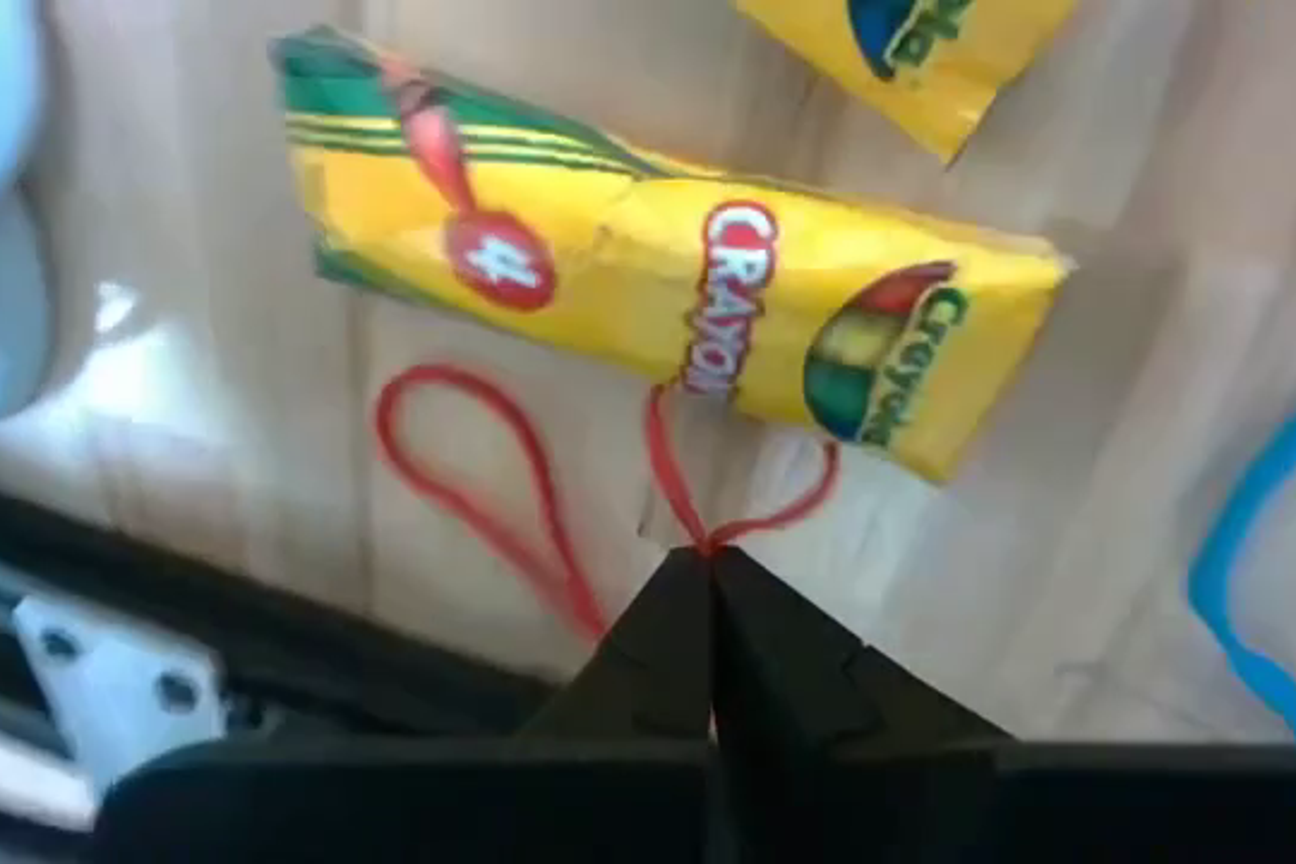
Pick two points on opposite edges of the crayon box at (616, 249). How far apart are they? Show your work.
Real size ≈ 9.3 cm
Endpoints: (290, 153), (1015, 368)
Apparent size = √((1015 − 290)² + (368 − 153)²) = 756 px
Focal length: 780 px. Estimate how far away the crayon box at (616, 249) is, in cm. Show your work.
Depth = focal length × real size / apparent size = 780 × 9.3 / 756 = 9.6 cm
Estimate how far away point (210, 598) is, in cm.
16.1
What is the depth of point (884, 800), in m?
0.050
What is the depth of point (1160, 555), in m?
0.113
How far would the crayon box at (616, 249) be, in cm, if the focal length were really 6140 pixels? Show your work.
Depth = focal length × real size / apparent size = 6140 × 9.3 / 756 = 75.5 cm
